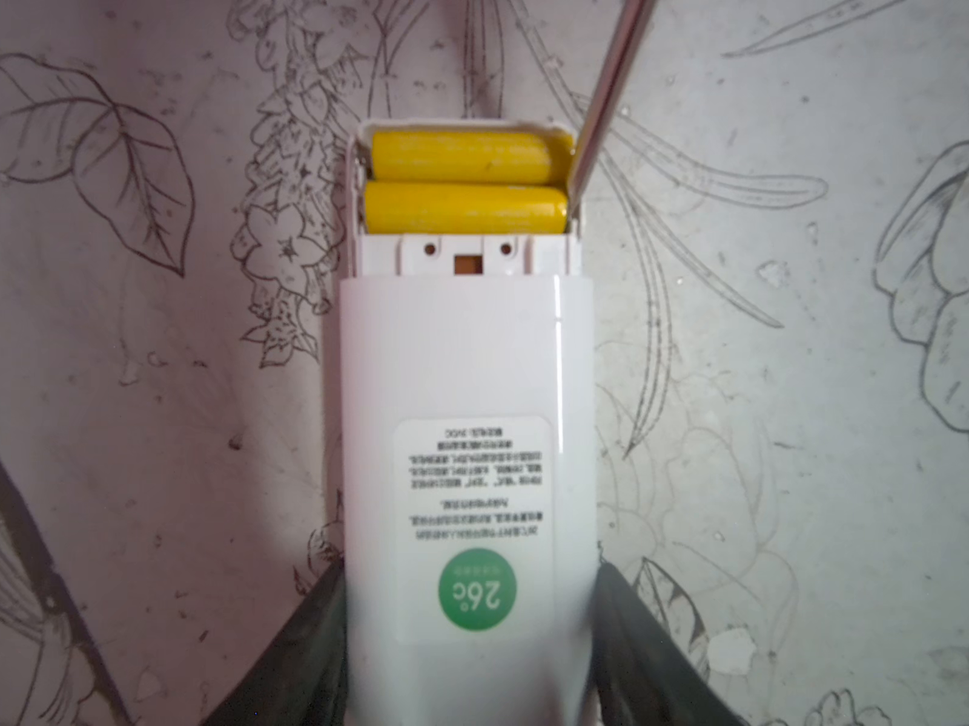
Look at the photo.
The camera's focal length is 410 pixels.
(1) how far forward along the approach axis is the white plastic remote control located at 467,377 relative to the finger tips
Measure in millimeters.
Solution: 10 mm
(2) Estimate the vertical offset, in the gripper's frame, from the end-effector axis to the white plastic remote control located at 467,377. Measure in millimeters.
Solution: up: 47 mm
